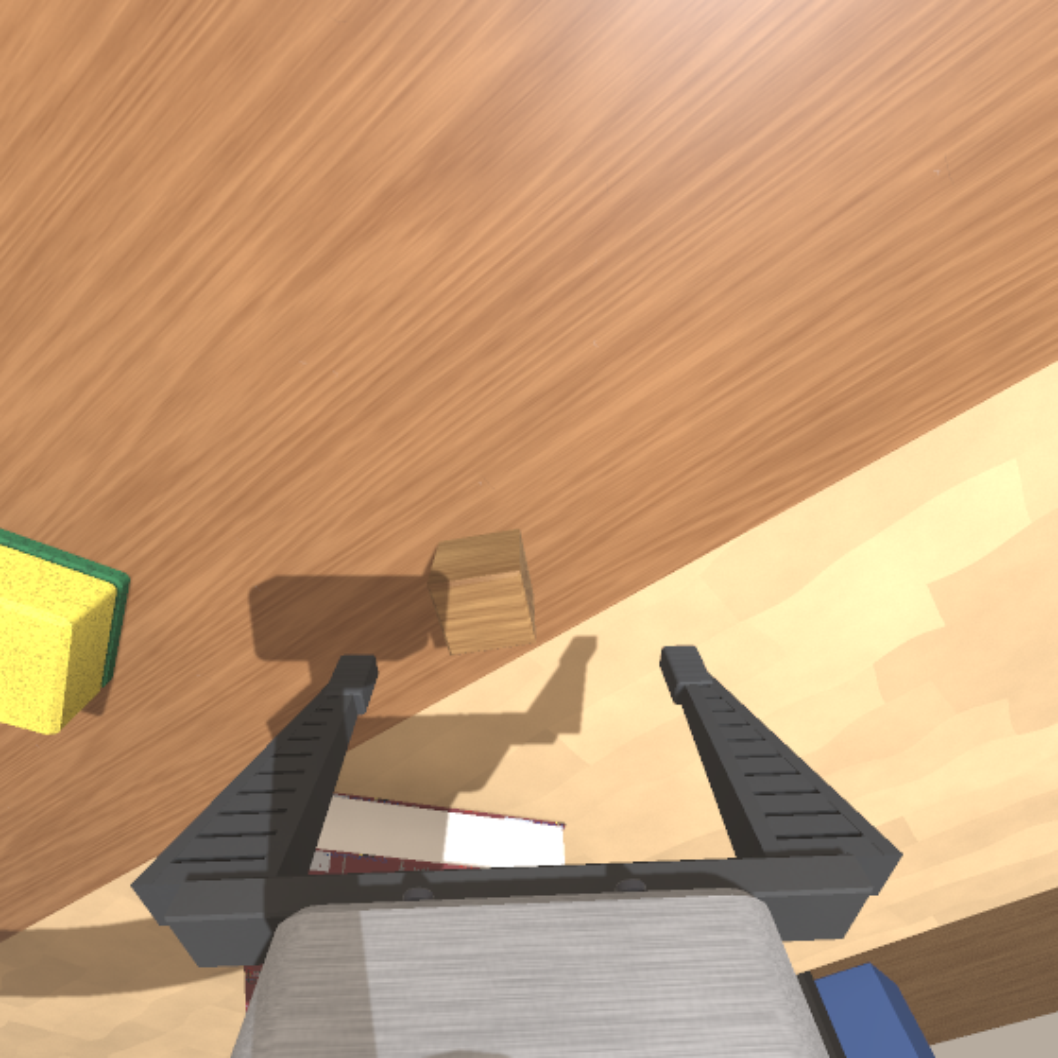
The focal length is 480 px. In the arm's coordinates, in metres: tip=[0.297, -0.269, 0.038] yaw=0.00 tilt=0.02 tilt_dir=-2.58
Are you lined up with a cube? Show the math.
Cube: pixel (482, 592)
Spot straight below the gripper: (519, 616)
Gap right in the picture: about -0.012 m
Gap up in the picture: about 0.010 m
Picture right, in the arm's axes = (cos(yaw), sin(yaw)) = (cos(0.00), sin(0.00)) = (1.000, 0.000)
Picture up, in the arm's axes = (-sin(yaw), cos(yaw)) = (0.000, 1.000)
Move = gap right * picture right + gap up * picture up = -0.012 * (1.000, 0.000) + 0.010 * (0.000, 1.000) = (-0.012, 0.010) m
Goal = tip + move = (0.297, -0.269) + (-0.012, 0.010) = (0.285, -0.259) m
Length of the move = sqrt((-0.012)^2 + 0.010^2) = 0.016 m
Lined up (within 0.02 m)? 0.016 < 0.02, so yes
